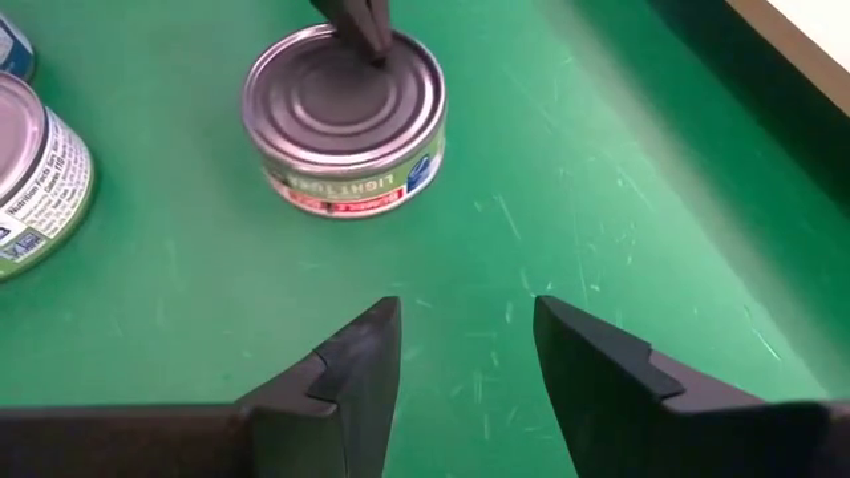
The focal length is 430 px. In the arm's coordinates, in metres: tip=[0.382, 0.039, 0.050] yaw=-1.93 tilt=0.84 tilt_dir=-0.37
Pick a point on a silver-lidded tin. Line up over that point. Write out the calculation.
Silver-lidded tin: at (343, 117)
Where the gripper would land: (457, 361)
Error right in the image ≈ -0.045 m
Error up in the image ≈ 0.088 m
Image right, in the arm's axes = (cos(yaw), sin(yaw)) = (cos(-1.93), sin(-1.93)) = (-0.352, -0.936)
Image up, in the arm's axes = (-sin(yaw), cos(yaw)) = (0.936, -0.352)
Move = error right · image right + error up · image up = -0.045 · (-0.352, -0.936) + 0.088 · (0.936, -0.352) = (0.098, 0.011) m
Target = tip + move = (0.382, 0.039) + (0.098, 0.011) = (0.480, 0.050) m
Length of the move = √(0.098² + 0.011²) = 0.099 m
Already lined up (within 0.02 m)? 0.099 ≥ 0.02, so no
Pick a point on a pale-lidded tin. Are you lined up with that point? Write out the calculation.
Pale-lidded tin: at (45, 159)
Where the gripper would land: (457, 361)
Error right in the image ≈ -0.154 m
Error up in the image ≈ 0.066 m
Image right, in the arm's axes = (cos(yaw), sin(yaw)) = (cos(-1.93), sin(-1.93)) = (-0.352, -0.936)
Image up, in the arm's axes = (-sin(yaw), cos(yaw)) = (0.936, -0.352)
Move = error right · image right + error up · image up = -0.154 · (-0.352, -0.936) + 0.066 · (0.936, -0.352) = (0.116, 0.121) m
Target = tip + move = (0.382, 0.039) + (0.116, 0.121) = (0.498, 0.160) m
Length of the move = √(0.116² + 0.121²) = 0.168 m
Lined up (within 0.02 m)? 0.168 ≥ 0.02, so no
